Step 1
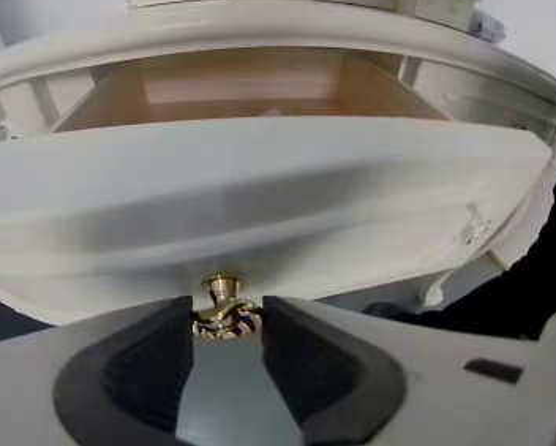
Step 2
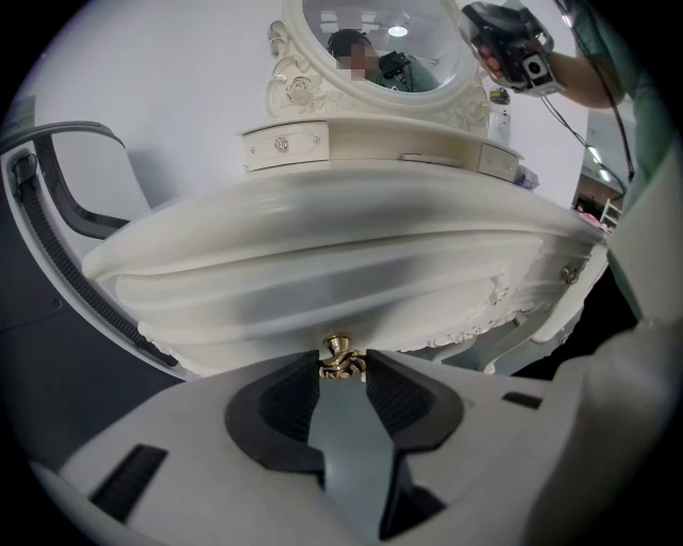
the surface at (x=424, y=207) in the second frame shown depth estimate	0.083 m
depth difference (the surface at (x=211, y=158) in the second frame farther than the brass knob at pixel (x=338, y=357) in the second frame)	0.236 m
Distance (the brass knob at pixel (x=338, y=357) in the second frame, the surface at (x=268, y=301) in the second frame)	0.060 m
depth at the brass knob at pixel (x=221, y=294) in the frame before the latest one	0.113 m
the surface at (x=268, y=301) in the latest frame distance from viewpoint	0.093 m
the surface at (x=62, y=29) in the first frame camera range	0.315 m
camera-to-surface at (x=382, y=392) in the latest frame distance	0.089 m
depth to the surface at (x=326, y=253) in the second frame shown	0.091 m
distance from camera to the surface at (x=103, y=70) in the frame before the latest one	0.181 m
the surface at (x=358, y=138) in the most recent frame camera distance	0.316 m
